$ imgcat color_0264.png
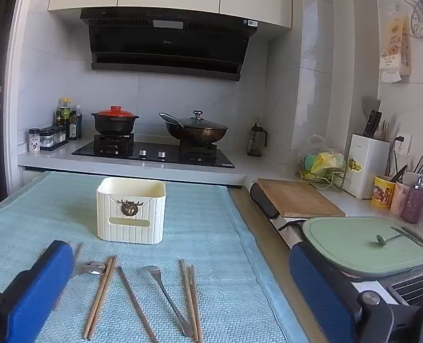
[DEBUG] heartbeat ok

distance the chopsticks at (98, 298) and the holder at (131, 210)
23cm
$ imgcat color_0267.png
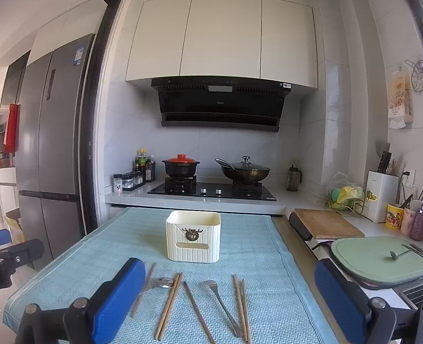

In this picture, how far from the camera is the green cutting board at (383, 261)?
39cm
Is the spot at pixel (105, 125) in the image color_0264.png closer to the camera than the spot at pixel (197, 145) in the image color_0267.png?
Yes
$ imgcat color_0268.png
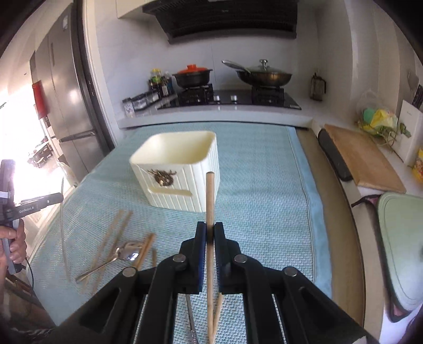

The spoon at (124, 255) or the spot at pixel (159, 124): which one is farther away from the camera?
The spot at pixel (159, 124)
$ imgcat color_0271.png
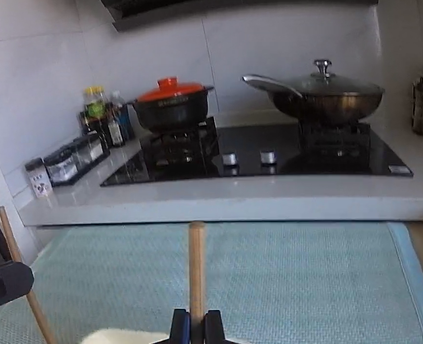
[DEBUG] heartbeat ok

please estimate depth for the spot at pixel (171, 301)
41cm
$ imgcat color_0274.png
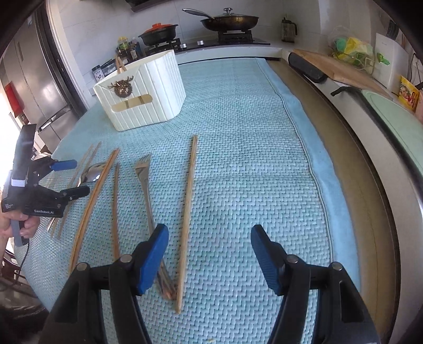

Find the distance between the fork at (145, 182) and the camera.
21cm
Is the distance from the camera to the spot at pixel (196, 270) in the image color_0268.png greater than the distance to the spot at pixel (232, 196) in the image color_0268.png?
No
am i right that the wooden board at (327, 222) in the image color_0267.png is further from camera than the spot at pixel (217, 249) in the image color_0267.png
Yes
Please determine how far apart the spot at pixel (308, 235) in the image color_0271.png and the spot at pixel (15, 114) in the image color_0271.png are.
83cm
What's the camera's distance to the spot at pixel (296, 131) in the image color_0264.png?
117cm
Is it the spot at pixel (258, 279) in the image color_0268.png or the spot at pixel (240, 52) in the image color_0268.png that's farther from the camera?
The spot at pixel (240, 52) in the image color_0268.png
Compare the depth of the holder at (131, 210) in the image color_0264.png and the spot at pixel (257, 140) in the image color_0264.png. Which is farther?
The spot at pixel (257, 140) in the image color_0264.png
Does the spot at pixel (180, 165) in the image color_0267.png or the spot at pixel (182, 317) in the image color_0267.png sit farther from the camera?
The spot at pixel (180, 165) in the image color_0267.png
